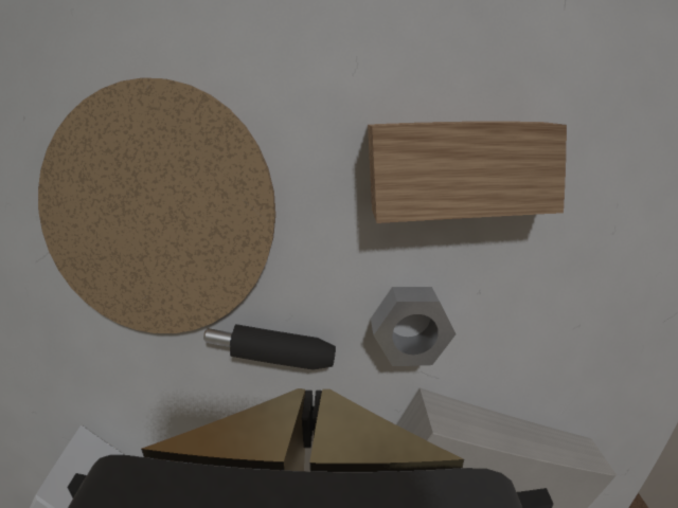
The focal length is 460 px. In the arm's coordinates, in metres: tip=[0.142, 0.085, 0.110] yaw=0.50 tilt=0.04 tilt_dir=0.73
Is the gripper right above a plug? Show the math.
Plug: pixel (274, 346)
Spot straight below the gripper: (317, 355)
Offset right in the picture ≈ -0.015 m
Offset up in the picture ≈ 0.004 m
Picture right, in the arm's axes = (cos(yaw), sin(yaw)) = (cos(0.50), sin(0.50)) = (0.878, 0.479)
Picture up, in the arm's axes = (-sin(yaw), cos(yaw)) = (-0.479, 0.878)
Move = offset right × picture right + offset up × picture up = -0.015 × (0.878, 0.479) + 0.004 × (-0.479, 0.878) = (-0.015, -0.004) m
Target = tip + move = (0.142, 0.085) + (-0.015, -0.004) = (0.127, 0.081) m
Distance to move = √((-0.015)² + (-0.004)²) = 0.016 m
Lined up (within 0.02 m)? 0.016 < 0.02, so yes
